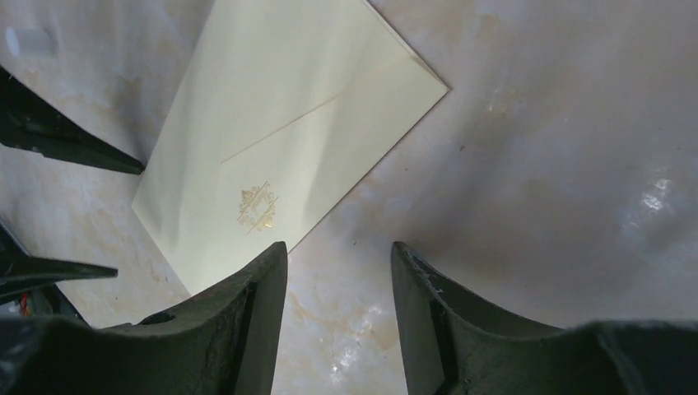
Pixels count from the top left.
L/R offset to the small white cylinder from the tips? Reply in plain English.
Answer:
It comes to 227 millimeters to the left.
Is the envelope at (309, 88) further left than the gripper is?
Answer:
yes
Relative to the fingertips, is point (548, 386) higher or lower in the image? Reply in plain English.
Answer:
In the image, point (548, 386) appears lower than the fingertips.
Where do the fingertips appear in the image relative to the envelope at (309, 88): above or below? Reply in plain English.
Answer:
The fingertips appear below the envelope at (309, 88) in the image.
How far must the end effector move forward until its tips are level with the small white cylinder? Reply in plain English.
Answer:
About 171 millimeters.
